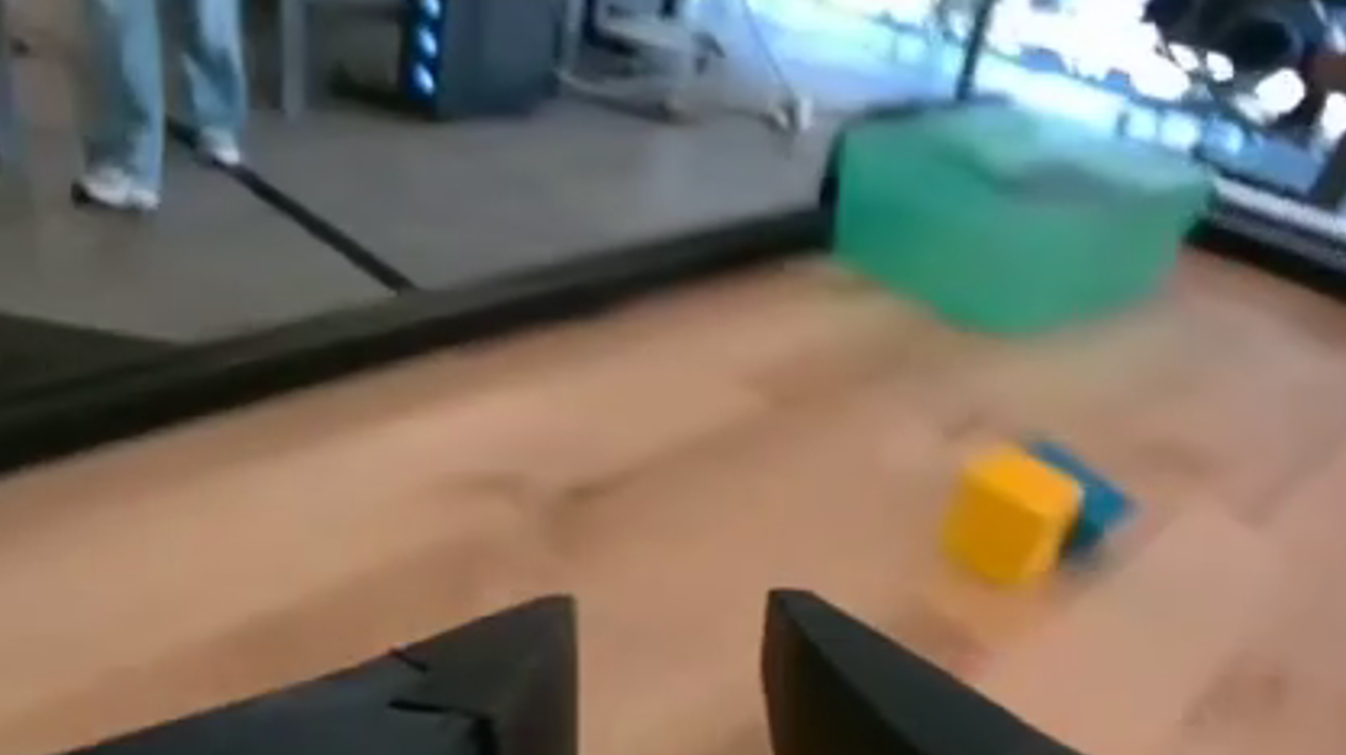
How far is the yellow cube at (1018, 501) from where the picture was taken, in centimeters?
32.1 cm.
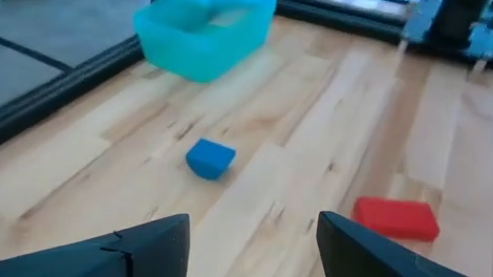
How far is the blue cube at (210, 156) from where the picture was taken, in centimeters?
31.7 cm.
